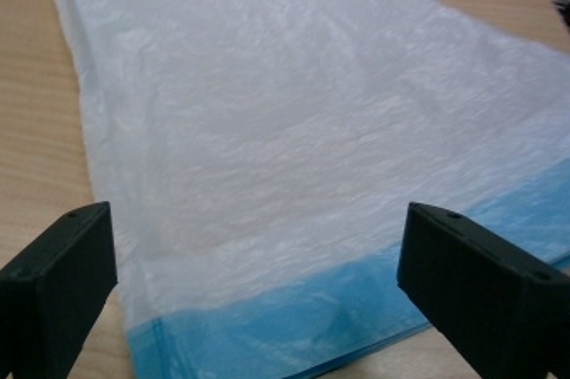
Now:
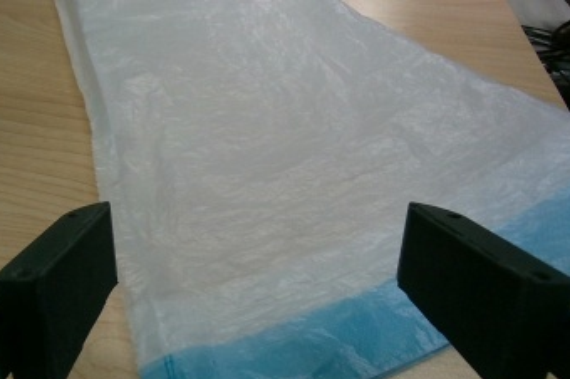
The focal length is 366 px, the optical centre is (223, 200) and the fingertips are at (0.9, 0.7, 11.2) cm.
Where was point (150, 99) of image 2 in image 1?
[142, 55]
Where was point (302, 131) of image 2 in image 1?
[305, 89]
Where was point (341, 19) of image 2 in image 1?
out of view
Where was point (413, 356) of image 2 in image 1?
[419, 321]
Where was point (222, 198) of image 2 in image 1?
[218, 158]
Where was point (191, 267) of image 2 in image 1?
[184, 228]
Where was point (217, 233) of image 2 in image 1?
[211, 194]
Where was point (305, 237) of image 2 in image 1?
[306, 198]
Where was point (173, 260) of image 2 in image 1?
[164, 221]
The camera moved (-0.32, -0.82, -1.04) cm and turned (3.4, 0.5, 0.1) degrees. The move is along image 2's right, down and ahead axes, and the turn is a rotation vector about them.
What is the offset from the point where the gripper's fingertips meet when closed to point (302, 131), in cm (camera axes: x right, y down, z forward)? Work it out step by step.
Same point in image 1: (305, 89)
Lens distortion: small
Corrected for the turn = (305, 89) rotated by (-3.4, -0.5, -0.1) degrees = (300, 112)
Shift in y = 112 - 131 = -19 px
Pixels from centre = 112 - 200 = -88 px
Depth = (focal length * move down - pixels from centre * move ahead) / shift = (366 * (-0.82) - (-88) * (-1.04)) / (-19) = (-300.12 - 91.52) / (-19) = -391.64 / (-19) = 20.6 cm
Right of the camera = (x - centre x) * depth / focal length = (302 - 223) * 20.6 / 366 = 4.4 cm
Down from the camera = (y - centre y) * depth / focal length = (131 - 200) * 20.6 / 366 = -3.9 cm
Offset = (right, down, depth) - fingertips = (4.4, -3.9, 20.6) - (0.9, 0.7, 11.2) = (3.5, -4.6, 9.4) cm
Would the fingertips close on that exact spot? no
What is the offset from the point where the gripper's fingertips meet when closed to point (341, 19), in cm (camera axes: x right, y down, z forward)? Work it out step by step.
Same point in image 1: out of view, so can't triangulate
Depth by eye ~ 28.9 cm
Right of the camera = (x - centre x) * depth / focal length = (341 - 223) * 28.9 / 366 = 9.3 cm
Down from the camera = (y - centre y) * depth / focal length = (19 - 200) * 28.9 / 366 = -14.3 cm
Offset = (right, down, depth) - fingertips = (9.3, -14.3, 28.9) - (0.9, 0.7, 11.2) = (8.4, -15.0, 17.7) cm
Would the fingertips close on that exact spot? no
